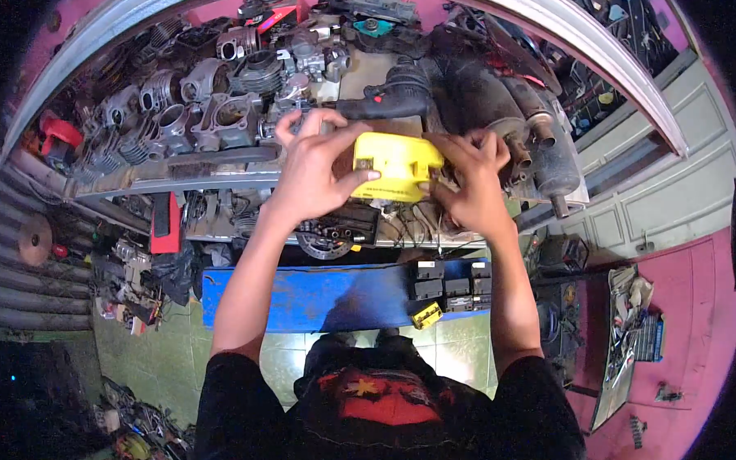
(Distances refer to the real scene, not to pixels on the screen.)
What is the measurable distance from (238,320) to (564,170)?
642 millimetres

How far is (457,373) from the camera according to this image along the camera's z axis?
1342 millimetres

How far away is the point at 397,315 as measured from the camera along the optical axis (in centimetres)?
100.5

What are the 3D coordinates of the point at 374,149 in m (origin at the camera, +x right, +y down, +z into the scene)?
(0.008, -0.102, 0.306)

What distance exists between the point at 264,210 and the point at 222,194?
0.58 meters

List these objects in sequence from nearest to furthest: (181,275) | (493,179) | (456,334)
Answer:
(493,179), (181,275), (456,334)

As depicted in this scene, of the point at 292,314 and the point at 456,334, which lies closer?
the point at 292,314

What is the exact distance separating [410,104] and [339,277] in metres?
0.70

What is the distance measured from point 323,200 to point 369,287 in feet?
2.43

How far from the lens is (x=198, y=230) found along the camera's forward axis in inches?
37.07

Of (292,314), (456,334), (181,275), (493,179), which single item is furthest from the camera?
(456,334)

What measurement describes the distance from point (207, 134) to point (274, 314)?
78.3 cm

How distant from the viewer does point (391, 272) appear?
100.9 cm

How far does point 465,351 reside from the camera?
55.30 inches

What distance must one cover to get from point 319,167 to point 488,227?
0.703 feet

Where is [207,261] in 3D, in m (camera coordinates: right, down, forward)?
(-0.877, 0.169, 1.166)

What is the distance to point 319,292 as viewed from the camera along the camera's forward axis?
0.94 m

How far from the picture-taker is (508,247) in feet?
0.96

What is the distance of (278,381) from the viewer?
1234mm

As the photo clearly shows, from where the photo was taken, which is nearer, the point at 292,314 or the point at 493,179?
the point at 493,179

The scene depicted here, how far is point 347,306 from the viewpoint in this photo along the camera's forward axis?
958mm

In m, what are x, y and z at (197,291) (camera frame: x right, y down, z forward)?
(-0.990, 0.355, 1.187)
